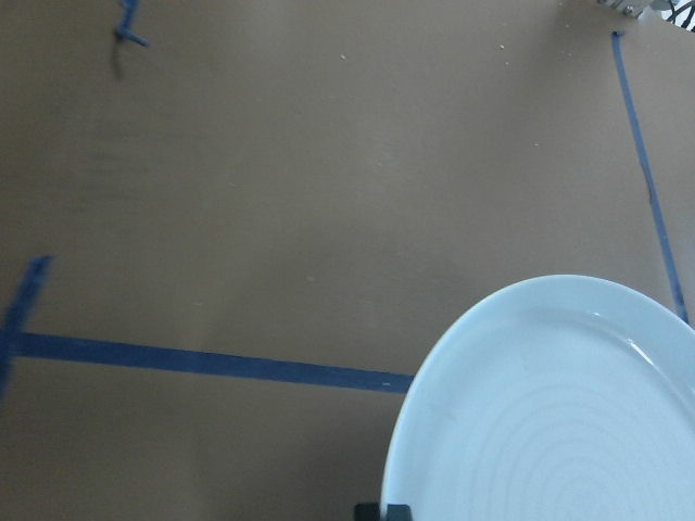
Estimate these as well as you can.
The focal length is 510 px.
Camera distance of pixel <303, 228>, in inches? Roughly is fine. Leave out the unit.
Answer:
11
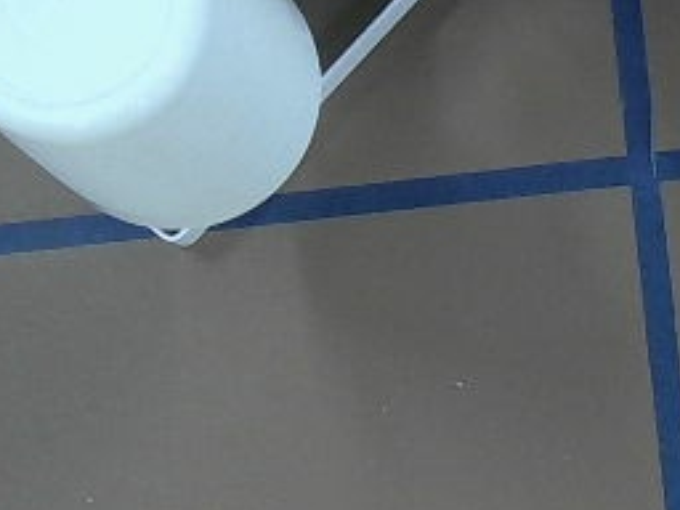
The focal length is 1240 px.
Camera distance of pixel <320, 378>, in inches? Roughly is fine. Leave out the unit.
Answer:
16
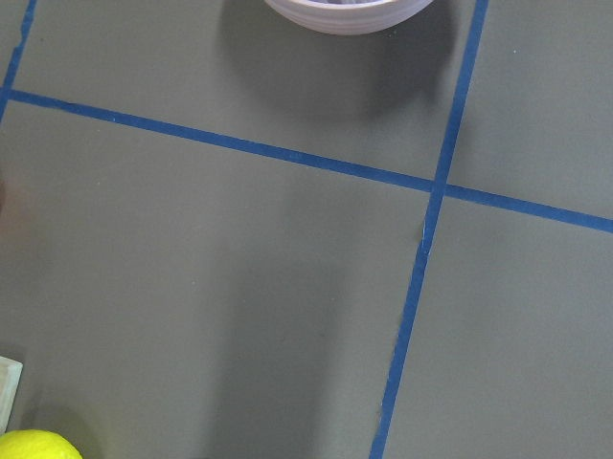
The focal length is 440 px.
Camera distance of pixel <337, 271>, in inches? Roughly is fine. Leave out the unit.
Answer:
14
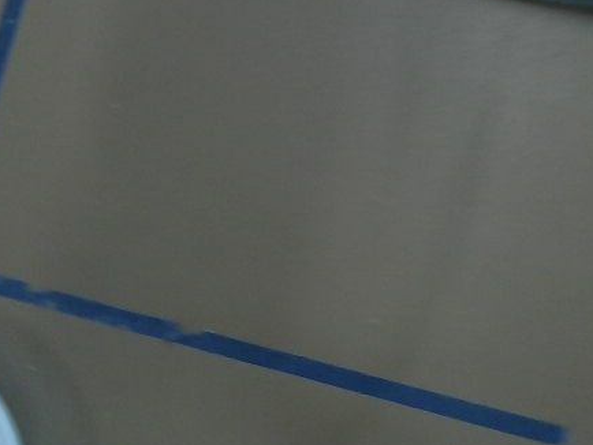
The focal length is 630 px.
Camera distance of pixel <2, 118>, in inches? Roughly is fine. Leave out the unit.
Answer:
13
